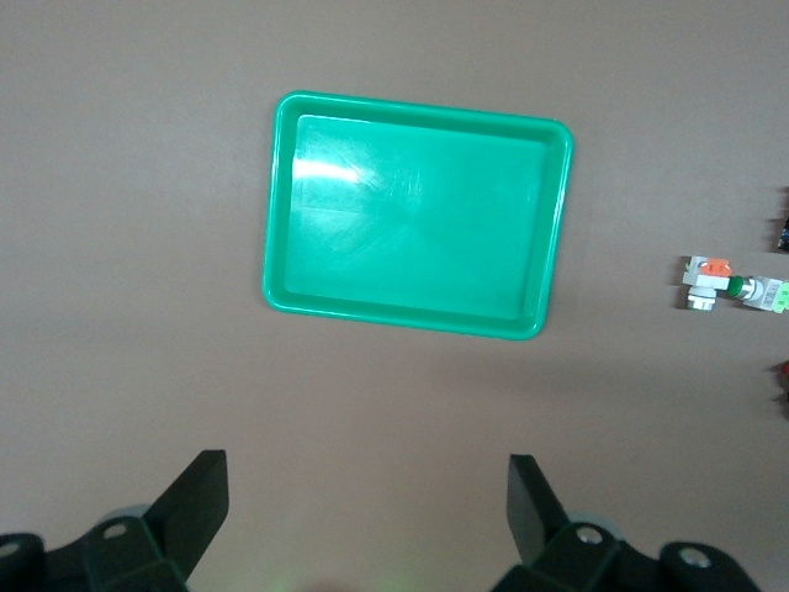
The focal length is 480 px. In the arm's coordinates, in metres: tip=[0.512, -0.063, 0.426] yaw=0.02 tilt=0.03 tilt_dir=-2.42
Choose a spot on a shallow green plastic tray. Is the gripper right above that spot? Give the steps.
Shallow green plastic tray: at (414, 215)
Spot straight below the gripper: (399, 315)
Offset right in the image ~ 0.020 m
Offset up in the image ~ 0.120 m
Image right, in the arm's axes = (cos(yaw), sin(yaw)) = (cos(0.02), sin(0.02)) = (1.000, 0.020)
Image up, in the arm's axes = (-sin(yaw), cos(yaw)) = (-0.020, 1.000)
Move = offset right * image right + offset up * image up = 0.020 * (1.000, 0.020) + 0.120 * (-0.020, 1.000) = (0.018, 0.120) m
New position = tip + move = (0.512, -0.063) + (0.018, 0.120) = (0.530, 0.057) m
Distance to move = sqrt(0.018**2 + 0.120**2) = 0.121 m
Lined up (within 0.02 m)? 0.121 >= 0.02, so no
